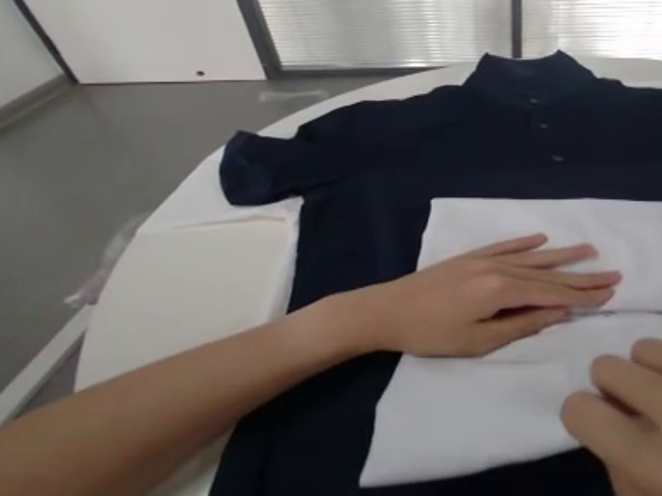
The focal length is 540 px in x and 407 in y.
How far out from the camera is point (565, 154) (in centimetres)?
47.9

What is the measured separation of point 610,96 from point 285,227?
1.321 feet

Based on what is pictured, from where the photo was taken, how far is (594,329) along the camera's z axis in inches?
13.03

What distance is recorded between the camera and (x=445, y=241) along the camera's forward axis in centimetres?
41.6

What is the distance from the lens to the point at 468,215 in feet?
1.397

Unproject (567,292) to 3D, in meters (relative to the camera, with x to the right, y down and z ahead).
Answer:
(0.149, 0.041, 0.343)

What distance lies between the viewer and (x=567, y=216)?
15.80 inches

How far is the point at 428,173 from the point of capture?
0.501m

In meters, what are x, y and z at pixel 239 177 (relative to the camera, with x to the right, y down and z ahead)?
(-0.087, -0.093, 0.570)

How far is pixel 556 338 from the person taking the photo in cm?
33.1

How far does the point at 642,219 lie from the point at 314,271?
25.8 cm

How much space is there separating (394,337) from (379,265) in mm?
104

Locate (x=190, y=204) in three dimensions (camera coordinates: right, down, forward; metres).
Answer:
(-0.126, -0.058, 0.563)

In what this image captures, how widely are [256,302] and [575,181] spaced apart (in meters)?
0.285

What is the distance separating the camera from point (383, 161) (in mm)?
531

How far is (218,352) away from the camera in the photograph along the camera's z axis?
34.6cm
